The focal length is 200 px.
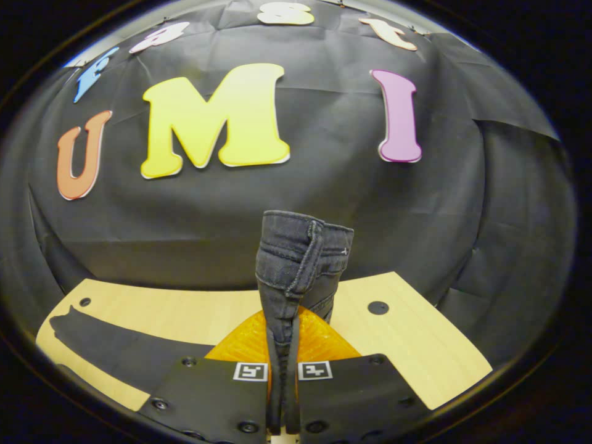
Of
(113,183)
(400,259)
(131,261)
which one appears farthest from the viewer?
(400,259)

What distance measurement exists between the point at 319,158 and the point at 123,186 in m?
0.533

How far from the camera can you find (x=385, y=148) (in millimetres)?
482

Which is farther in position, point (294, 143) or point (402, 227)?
point (402, 227)

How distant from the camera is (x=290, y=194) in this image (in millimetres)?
487

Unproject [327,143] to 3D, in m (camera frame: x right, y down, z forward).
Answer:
(0.081, -0.218, 0.456)

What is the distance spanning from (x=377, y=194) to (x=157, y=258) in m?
0.667

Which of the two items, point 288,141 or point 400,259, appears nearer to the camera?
point 288,141

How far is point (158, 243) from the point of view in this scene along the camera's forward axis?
0.458 metres

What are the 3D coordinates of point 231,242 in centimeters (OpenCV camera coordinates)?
(-16.9, 6.2, 50.4)

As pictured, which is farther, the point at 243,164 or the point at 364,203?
the point at 364,203

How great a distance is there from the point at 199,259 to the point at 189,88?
52.9 cm

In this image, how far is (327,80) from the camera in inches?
15.41

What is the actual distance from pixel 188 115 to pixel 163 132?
79 millimetres

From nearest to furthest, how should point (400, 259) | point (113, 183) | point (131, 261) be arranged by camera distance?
point (113, 183)
point (131, 261)
point (400, 259)

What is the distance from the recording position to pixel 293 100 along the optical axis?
0.410 metres

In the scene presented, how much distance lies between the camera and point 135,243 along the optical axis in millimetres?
442

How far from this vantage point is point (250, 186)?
1.496 ft

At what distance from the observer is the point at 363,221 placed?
564 mm

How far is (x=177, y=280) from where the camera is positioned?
506 millimetres

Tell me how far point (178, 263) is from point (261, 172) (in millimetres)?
370

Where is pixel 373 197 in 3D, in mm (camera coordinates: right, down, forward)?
(221, -79, 536)

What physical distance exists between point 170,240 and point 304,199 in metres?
0.384
